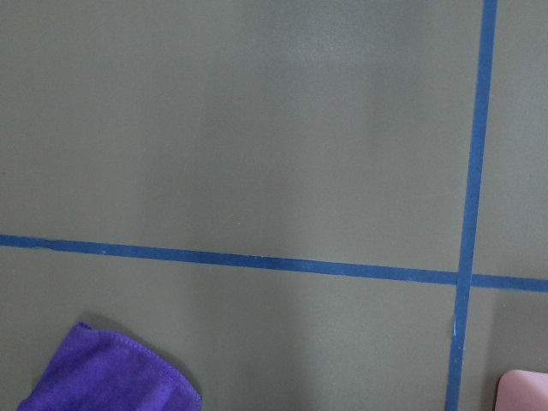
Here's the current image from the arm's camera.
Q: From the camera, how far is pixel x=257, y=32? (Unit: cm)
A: 30.9 cm
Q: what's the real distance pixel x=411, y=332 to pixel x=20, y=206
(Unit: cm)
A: 33.6 cm
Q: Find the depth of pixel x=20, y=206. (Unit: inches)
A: 13.1 in
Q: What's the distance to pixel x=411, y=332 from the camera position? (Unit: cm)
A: 30.9 cm
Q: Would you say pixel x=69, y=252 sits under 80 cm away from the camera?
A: yep
